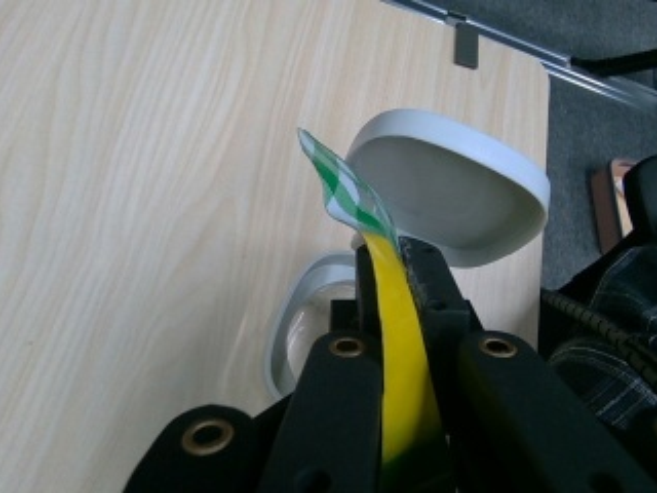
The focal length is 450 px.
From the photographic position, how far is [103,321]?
10.68 inches

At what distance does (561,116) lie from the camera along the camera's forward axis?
1.25 meters

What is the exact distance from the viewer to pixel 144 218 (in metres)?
0.29

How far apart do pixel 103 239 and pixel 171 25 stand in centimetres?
16.9

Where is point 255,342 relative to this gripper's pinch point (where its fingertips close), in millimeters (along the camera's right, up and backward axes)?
(-62, -52, -170)

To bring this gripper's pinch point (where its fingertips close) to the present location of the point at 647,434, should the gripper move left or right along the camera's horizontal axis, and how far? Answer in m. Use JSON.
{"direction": "right", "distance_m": 0.024}

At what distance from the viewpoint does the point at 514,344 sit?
7.1 cm

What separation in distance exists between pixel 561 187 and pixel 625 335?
3.507ft

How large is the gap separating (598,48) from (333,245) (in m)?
1.46

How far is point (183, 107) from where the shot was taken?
0.32 m

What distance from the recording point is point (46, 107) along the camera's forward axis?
30.2cm

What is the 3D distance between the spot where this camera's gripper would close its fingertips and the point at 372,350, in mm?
42

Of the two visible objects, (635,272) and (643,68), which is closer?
(635,272)

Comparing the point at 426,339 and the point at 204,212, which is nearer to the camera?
the point at 426,339

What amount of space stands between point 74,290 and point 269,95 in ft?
0.61

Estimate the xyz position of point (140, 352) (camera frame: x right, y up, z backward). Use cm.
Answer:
(-11.1, -6.3, -27.0)

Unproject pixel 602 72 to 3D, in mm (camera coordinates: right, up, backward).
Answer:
(826, 523, -1285)

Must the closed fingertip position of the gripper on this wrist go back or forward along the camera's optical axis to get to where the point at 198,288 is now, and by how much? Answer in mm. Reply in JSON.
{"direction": "forward", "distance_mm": 174}

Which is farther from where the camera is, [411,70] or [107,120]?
[411,70]

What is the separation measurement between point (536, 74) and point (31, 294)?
1.399ft

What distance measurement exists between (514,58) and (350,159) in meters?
0.32

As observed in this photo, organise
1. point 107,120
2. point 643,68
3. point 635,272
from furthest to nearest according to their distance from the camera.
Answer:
point 643,68, point 107,120, point 635,272

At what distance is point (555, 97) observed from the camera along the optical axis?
126.0 cm

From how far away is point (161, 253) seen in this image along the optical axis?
11.35 inches

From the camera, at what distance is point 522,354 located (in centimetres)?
6.8

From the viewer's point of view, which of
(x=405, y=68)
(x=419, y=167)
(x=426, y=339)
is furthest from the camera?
(x=405, y=68)

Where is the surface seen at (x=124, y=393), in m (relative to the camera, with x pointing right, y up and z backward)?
(-0.117, -0.084, -0.262)
